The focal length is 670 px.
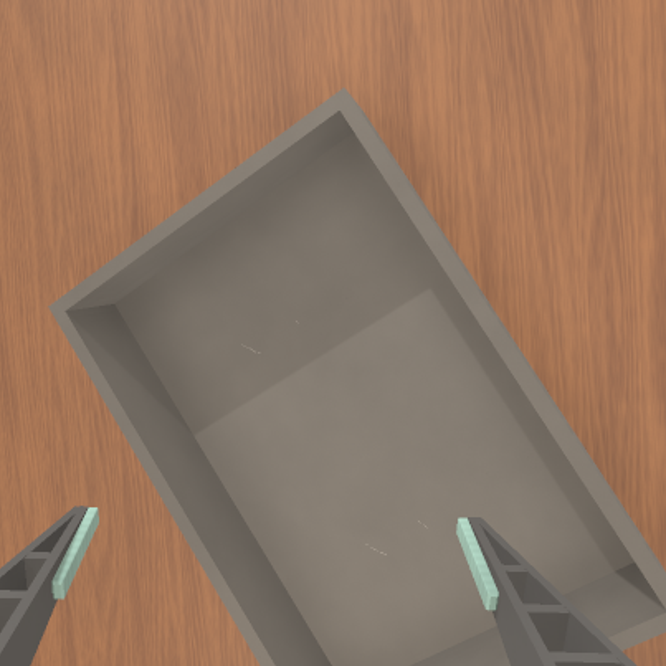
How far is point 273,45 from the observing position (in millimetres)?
375

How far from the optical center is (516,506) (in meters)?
0.375

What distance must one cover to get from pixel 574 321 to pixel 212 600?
273 mm

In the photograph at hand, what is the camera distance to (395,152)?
36.8cm

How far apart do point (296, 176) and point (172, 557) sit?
9.83 inches

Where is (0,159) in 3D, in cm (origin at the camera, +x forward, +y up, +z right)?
(41.9, 11.3, -21.6)

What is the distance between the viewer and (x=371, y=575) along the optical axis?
0.397 meters

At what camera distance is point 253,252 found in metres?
0.389

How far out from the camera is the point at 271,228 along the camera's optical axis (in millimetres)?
385

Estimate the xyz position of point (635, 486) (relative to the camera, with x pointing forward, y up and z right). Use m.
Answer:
(0.365, -0.080, 0.157)

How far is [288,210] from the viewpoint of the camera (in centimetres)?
38.1

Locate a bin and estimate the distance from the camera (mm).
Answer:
(351, 437), 390 mm

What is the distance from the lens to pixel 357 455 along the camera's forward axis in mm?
390
